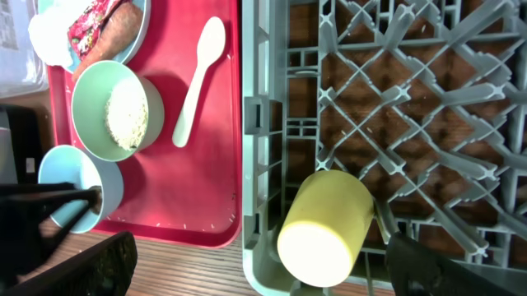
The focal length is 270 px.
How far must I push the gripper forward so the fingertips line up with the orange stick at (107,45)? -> 10.5 in more.
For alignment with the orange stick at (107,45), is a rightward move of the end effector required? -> no
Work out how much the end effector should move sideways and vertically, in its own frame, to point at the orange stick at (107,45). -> Go 7.3 in to the left and 2.0 in up.
